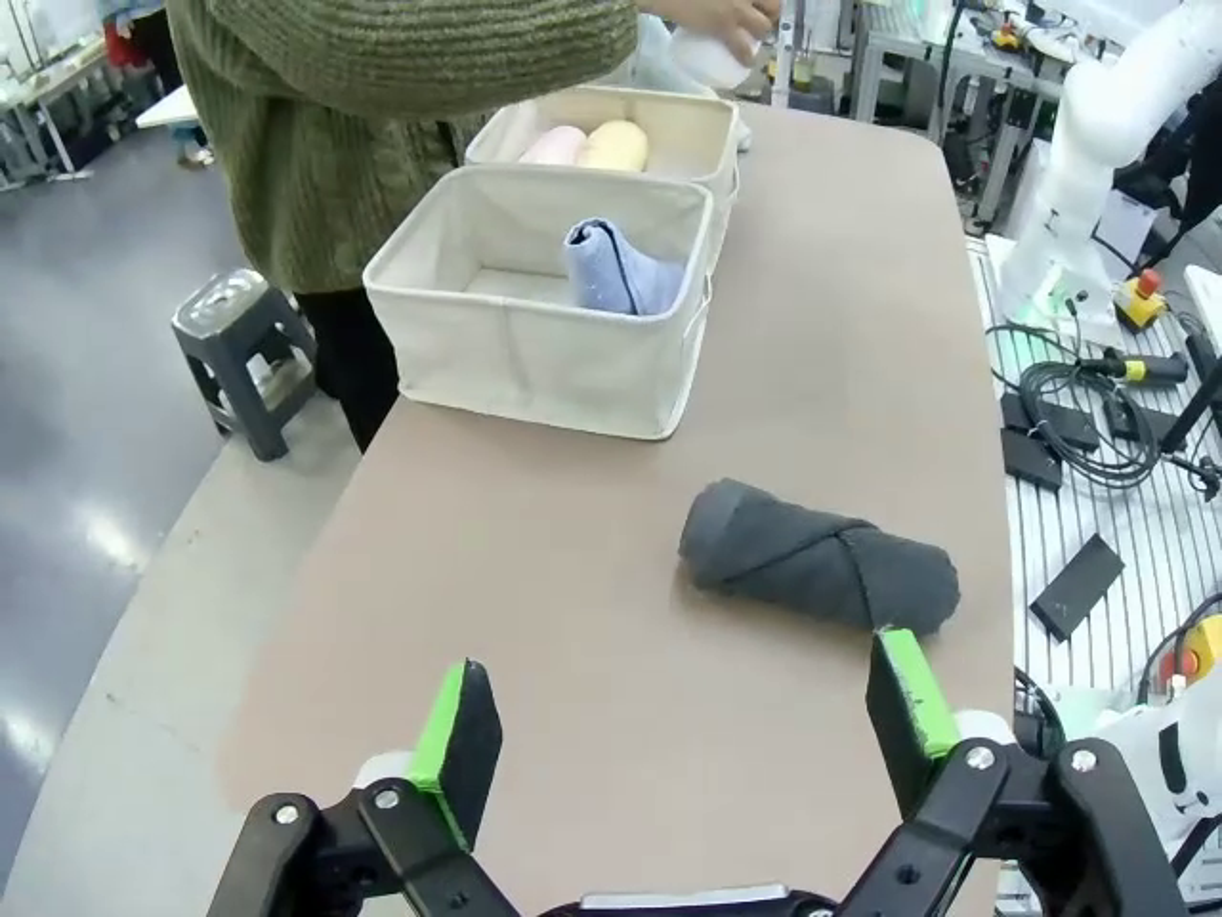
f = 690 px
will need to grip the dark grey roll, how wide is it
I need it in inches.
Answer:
3.0
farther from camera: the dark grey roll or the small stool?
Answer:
small stool
